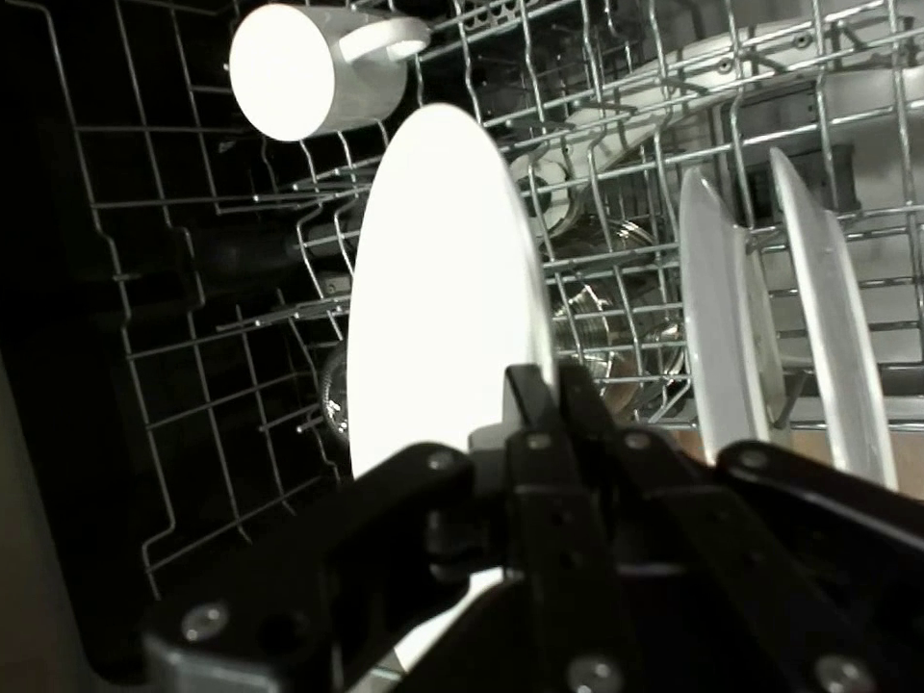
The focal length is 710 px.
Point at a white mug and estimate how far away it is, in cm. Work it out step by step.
Location: (287, 72)
Edges: (228, 71), (407, 78)
Apparent span = √((407 - 228)² + (78 - 71)²) = 179 px
True span ≈ 12.2 cm
Depth = focal length × true span / apparent span = 710 × 12.2 / 179 = 48.4 cm
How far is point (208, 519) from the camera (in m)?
0.576
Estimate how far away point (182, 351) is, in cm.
57.0
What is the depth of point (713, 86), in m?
0.427
